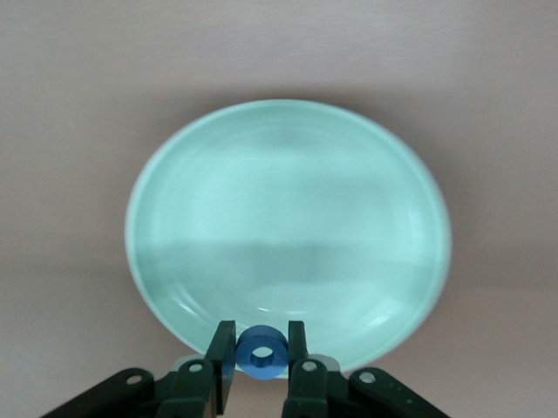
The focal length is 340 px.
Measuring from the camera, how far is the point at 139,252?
0.22 meters

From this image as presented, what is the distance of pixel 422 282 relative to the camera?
21.7 centimetres

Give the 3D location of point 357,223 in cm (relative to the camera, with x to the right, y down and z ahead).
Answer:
(4.9, 0.7, 22.0)

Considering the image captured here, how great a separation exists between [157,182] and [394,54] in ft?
0.51

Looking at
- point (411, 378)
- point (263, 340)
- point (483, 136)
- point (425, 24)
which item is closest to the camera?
point (263, 340)

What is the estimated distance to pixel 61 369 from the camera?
29.8 cm

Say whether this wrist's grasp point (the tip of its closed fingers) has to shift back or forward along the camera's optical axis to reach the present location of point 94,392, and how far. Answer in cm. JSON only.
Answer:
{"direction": "back", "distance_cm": 6.2}

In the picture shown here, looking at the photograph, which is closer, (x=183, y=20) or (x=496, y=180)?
(x=183, y=20)

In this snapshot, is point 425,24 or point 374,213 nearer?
point 425,24

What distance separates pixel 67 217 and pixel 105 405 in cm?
18.1

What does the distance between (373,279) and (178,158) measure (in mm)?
150

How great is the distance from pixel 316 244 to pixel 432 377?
0.527ft

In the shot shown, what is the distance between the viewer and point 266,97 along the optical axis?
0.20 m

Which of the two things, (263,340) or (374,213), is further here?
(374,213)

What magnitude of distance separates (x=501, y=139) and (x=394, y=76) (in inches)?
3.01

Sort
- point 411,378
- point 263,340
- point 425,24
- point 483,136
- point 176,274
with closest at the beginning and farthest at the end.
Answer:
point 263,340 < point 425,24 < point 483,136 < point 176,274 < point 411,378

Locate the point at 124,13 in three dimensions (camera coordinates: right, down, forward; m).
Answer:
(-0.087, -0.111, 0.185)

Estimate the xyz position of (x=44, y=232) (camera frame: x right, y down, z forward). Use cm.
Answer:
(-17.2, 1.5, 24.3)

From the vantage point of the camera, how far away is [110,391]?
102 mm

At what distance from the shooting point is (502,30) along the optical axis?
17.9 centimetres

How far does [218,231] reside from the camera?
0.747ft

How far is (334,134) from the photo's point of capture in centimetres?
19.4

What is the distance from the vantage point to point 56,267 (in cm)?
25.5

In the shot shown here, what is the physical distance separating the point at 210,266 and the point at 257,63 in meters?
0.14

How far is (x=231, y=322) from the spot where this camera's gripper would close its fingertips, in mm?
18

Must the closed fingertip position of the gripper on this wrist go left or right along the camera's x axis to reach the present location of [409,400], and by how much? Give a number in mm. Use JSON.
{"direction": "right", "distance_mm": 48}

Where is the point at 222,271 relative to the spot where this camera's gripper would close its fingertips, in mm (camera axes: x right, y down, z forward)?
(-31, -21, 75)
